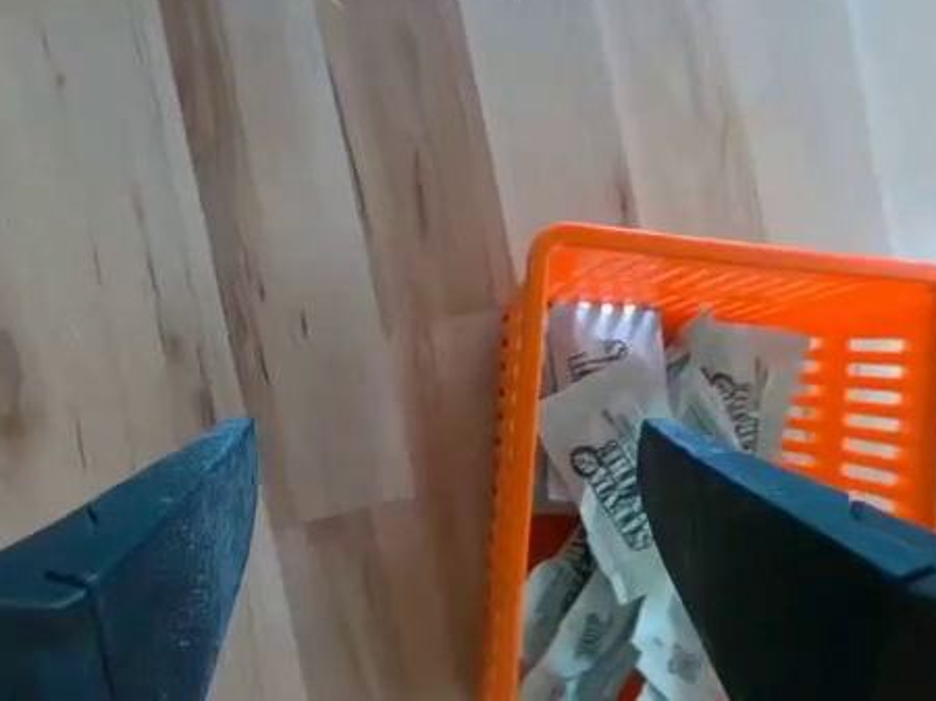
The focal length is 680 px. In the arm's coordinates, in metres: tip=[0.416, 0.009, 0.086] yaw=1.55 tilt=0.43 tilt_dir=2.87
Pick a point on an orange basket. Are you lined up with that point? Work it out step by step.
Orange basket: pixel (870, 429)
Where the gripper would land: (393, 408)
Error right in the image ≈ 0.129 m
Error up in the image ≈ -0.004 m
Image right, in the arm's axes = (cos(yaw), sin(yaw)) = (cos(1.55), sin(1.55)) = (0.021, 1.000)
Image up, in the arm's axes = (-sin(yaw), cos(yaw)) = (-1.000, 0.021)
Move = error right × image right + error up × image up = 0.129 × (0.021, 1.000) + (-0.004) × (-1.000, 0.021) = (0.007, 0.129) m
New position = tip + move = (0.416, 0.009) + (0.007, 0.129) = (0.423, 0.138) m
Distance to move = √(0.007² + 0.129²) = 0.129 m
Lined up (within 0.02 m)? 0.129 ≥ 0.02, so no
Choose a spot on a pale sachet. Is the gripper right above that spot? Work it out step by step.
Pale sachet: pixel (560, 575)
Where the gripper would land: (393, 408)
Error right in the image ≈ 0.047 m
Error up in the image ≈ -0.047 m
Image right, in the arm's axes = (cos(yaw), sin(yaw)) = (cos(1.55), sin(1.55)) = (0.021, 1.000)
Image up, in the arm's axes = (-sin(yaw), cos(yaw)) = (-1.000, 0.021)
Move = error right × image right + error up × image up = 0.047 × (0.021, 1.000) + (-0.047) × (-1.000, 0.021) = (0.048, 0.046) m
New position = tip + move = (0.416, 0.009) + (0.048, 0.046) = (0.464, 0.055) m
Distance to move = √(0.048² + 0.046²) = 0.066 m
Lined up (within 0.02 m)? 0.066 ≥ 0.02, so no
